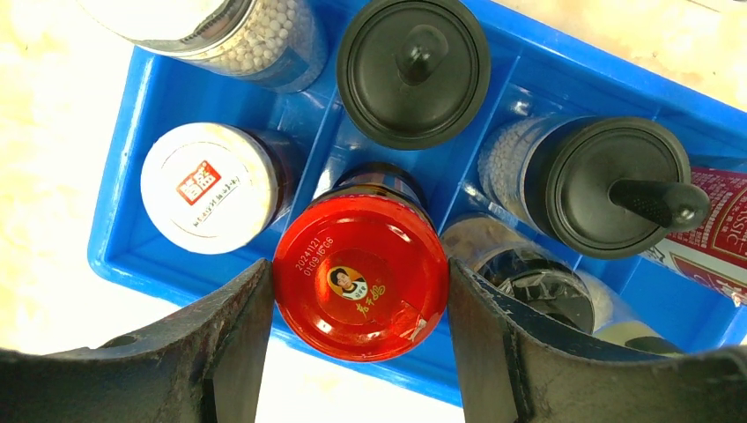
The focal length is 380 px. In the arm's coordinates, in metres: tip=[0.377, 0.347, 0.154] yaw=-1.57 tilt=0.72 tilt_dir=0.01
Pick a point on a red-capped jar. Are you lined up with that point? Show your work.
Red-capped jar: pixel (358, 264)
Spot straight below the gripper: (363, 266)
Gap right in the picture ~ -0.001 m
Gap up in the picture ~ 0.006 m
Picture right, in the arm's axes = (cos(yaw), sin(yaw)) = (cos(-1.57), sin(-1.57)) = (0.001, -1.000)
Picture up, in the arm's axes = (-sin(yaw), cos(yaw)) = (1.000, 0.001)
Move = gap right * picture right + gap up * picture up = -0.001 * (0.001, -1.000) + 0.006 * (1.000, 0.001) = (0.006, 0.001) m
Goal = tip + move = (0.377, 0.347) + (0.006, 0.001) = (0.383, 0.348) m
Distance to move = sqrt(0.006**2 + 0.001**2) = 0.006 m
Lined up (within 0.02 m)? 0.006 < 0.02, so yes
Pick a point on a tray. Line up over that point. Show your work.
Tray: pixel (553, 75)
Spot straight below the gripper: (363, 266)
Gap right in the picture ~ 0.099 m
Gap up in the picture ~ 0.086 m
Picture right, in the arm's axes = (cos(yaw), sin(yaw)) = (cos(-1.57), sin(-1.57)) = (0.001, -1.000)
Picture up, in the arm's axes = (-sin(yaw), cos(yaw)) = (1.000, 0.001)
Move = gap right * picture right + gap up * picture up = 0.099 * (0.001, -1.000) + 0.086 * (1.000, 0.001) = (0.086, -0.099) m
Goal = tip + move = (0.377, 0.347) + (0.086, -0.099) = (0.463, 0.248) m
Distance to move = sqrt(0.086**2 + (-0.099)**2) = 0.131 m
Lined up to begin with (within 0.02 m)? 0.131 >= 0.02, so no
